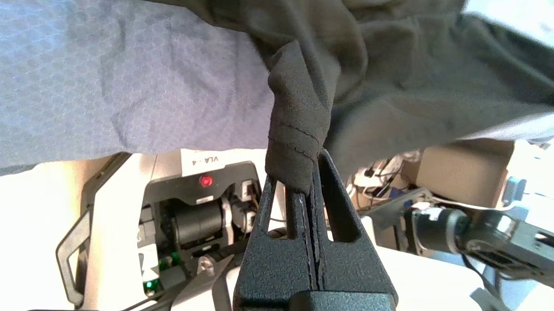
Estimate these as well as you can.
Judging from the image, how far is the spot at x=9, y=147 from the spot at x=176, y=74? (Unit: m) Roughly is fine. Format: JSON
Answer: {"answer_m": 0.14}
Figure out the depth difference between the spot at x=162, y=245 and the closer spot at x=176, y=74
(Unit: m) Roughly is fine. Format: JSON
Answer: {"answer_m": 0.42}
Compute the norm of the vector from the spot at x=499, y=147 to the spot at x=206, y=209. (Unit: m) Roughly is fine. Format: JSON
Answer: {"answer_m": 1.01}
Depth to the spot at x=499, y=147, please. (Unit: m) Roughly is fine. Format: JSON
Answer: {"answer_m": 1.03}
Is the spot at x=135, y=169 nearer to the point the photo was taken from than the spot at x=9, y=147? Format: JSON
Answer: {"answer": false}
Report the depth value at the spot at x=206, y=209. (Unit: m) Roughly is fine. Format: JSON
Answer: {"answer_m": 0.71}
